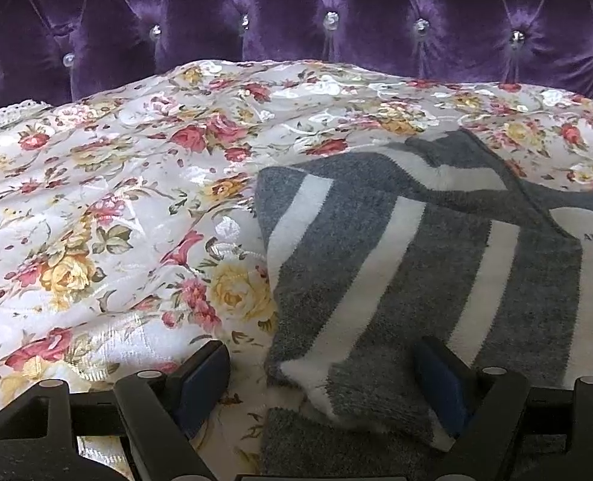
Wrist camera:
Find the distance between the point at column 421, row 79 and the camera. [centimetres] approximately 37.5 cm
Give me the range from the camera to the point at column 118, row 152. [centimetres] approximately 27.1 cm
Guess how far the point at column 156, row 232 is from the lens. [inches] approximately 7.8 in
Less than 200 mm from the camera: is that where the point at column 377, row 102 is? no
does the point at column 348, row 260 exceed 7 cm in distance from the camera yes
